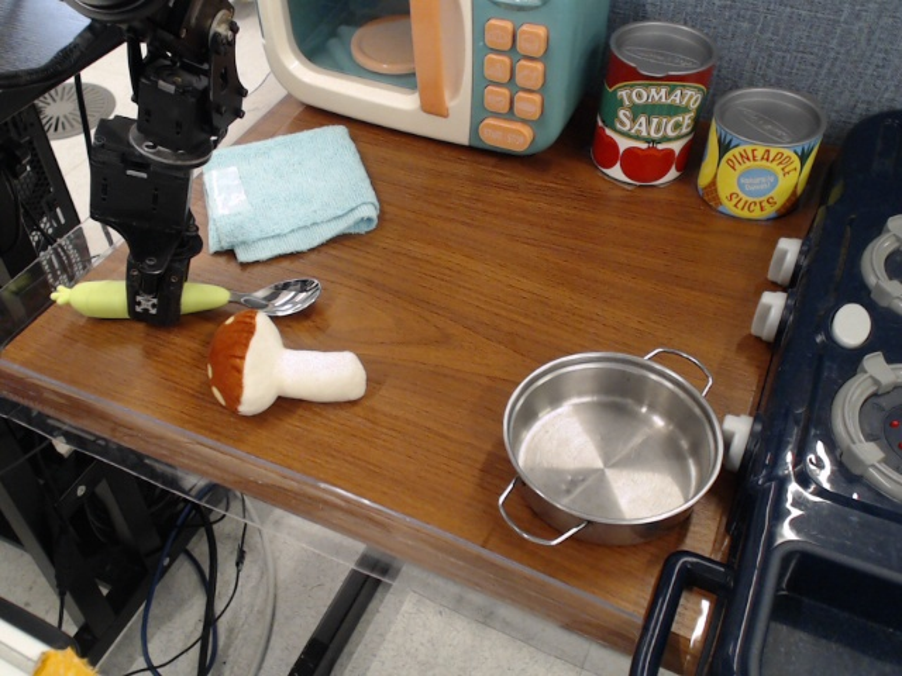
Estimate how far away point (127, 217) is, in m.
0.440
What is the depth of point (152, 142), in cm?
42.1
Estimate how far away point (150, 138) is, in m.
0.420
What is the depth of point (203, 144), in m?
0.434
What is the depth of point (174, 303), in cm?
46.1
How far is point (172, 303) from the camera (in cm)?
46.1
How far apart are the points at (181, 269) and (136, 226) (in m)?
0.031
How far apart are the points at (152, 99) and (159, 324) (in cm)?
13.0
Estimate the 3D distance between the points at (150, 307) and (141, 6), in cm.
16.3
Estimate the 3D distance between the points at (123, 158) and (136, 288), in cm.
7.0
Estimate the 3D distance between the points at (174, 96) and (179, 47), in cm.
4.8
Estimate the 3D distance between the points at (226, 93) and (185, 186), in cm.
5.2
